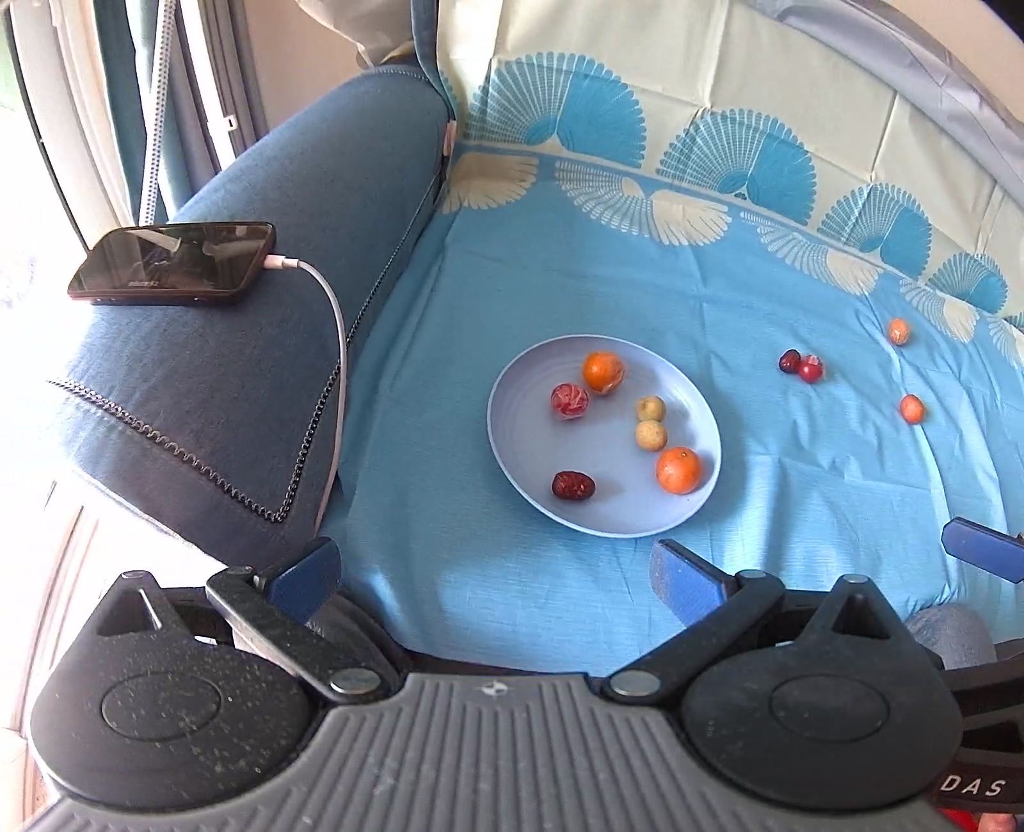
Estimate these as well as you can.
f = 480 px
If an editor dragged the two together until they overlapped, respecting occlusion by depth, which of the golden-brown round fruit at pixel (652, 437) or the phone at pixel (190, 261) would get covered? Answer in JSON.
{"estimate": "the golden-brown round fruit"}
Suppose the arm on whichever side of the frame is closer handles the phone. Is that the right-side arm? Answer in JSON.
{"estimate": "no"}
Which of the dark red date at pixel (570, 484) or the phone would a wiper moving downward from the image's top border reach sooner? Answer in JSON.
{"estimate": "the phone"}
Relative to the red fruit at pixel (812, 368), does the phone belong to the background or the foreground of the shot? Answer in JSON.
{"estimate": "the foreground"}
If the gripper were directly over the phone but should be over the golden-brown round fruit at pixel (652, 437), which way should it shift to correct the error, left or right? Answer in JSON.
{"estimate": "right"}
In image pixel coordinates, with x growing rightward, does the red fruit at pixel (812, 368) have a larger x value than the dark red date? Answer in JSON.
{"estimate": "yes"}
